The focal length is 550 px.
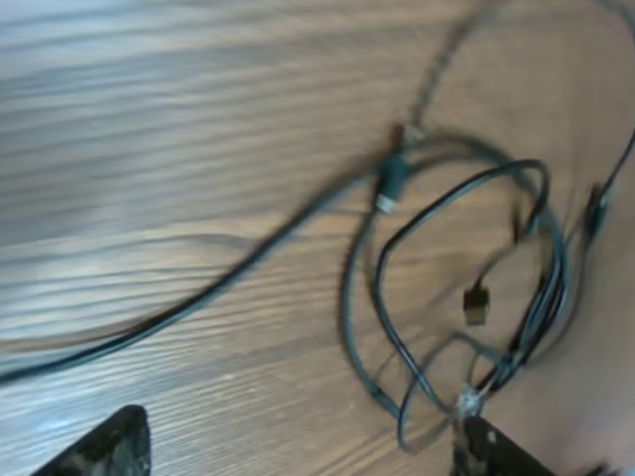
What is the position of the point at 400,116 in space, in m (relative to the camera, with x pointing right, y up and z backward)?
(0.042, 0.061, -0.279)

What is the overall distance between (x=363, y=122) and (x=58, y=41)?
138mm

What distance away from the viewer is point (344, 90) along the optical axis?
0.254m

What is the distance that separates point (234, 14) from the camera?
212mm

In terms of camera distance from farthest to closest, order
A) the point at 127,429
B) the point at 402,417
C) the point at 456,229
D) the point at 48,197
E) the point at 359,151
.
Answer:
1. the point at 402,417
2. the point at 456,229
3. the point at 359,151
4. the point at 48,197
5. the point at 127,429

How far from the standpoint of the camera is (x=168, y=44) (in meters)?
0.202

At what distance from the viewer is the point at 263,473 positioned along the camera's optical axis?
31.5 centimetres

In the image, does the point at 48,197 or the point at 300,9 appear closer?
the point at 48,197

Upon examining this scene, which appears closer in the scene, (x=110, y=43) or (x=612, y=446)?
(x=110, y=43)

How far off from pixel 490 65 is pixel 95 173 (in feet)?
0.704

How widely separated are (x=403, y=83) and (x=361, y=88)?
2.6 centimetres

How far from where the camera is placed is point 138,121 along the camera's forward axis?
205 mm

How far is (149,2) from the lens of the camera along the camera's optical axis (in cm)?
19.4

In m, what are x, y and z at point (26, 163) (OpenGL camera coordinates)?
(-0.101, 0.026, -0.189)

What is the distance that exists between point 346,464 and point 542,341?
0.200 metres

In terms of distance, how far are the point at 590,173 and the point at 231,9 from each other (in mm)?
302

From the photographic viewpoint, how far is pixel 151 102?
206 millimetres

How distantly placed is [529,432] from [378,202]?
0.328m

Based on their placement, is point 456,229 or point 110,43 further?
point 456,229

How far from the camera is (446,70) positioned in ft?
0.935

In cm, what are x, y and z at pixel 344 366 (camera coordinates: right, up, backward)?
(1.6, -7.5, -32.1)

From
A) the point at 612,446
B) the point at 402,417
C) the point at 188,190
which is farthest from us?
the point at 612,446

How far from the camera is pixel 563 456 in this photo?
1.853ft
